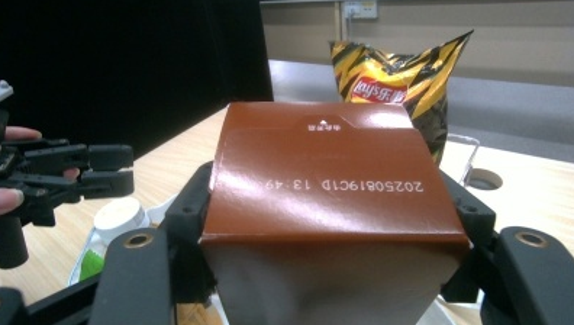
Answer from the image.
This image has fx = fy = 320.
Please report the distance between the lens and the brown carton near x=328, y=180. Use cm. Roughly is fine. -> roughly 7 centimetres
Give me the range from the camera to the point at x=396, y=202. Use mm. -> roughly 70 millimetres
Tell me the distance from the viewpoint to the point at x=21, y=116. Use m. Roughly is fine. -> roughly 1.02 metres
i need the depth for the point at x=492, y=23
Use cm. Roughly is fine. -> roughly 126 centimetres
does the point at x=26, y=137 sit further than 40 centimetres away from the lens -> no
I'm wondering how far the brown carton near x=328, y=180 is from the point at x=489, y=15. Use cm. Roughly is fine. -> roughly 154 centimetres
